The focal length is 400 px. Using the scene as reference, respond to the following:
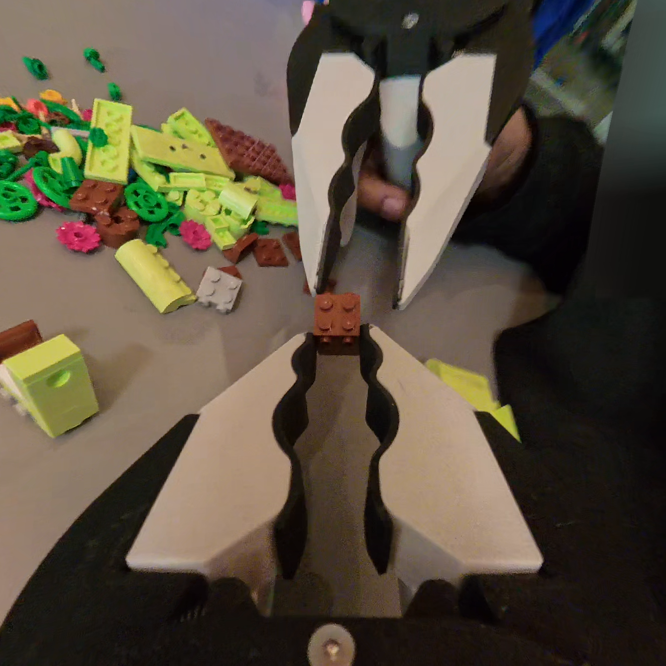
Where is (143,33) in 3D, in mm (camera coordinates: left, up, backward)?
(116, 178, -270)

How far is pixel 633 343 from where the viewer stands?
0.210 metres

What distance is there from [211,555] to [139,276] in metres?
0.137

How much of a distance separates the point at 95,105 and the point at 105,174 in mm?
40

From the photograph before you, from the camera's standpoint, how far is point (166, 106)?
0.803ft

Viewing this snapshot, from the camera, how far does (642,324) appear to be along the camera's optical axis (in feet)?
0.691

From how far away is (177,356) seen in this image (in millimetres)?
165

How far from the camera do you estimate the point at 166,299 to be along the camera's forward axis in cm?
16.8

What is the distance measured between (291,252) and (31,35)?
6.67 inches

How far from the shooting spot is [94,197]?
17.2 centimetres

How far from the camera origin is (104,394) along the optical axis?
145mm

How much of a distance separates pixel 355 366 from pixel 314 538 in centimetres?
8.5

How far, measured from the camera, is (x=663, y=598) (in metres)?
0.139

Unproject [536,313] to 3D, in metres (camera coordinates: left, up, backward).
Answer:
(-0.156, 0.011, -0.312)

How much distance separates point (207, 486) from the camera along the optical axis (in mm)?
74

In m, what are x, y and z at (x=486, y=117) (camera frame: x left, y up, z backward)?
(-0.055, 0.075, -0.153)
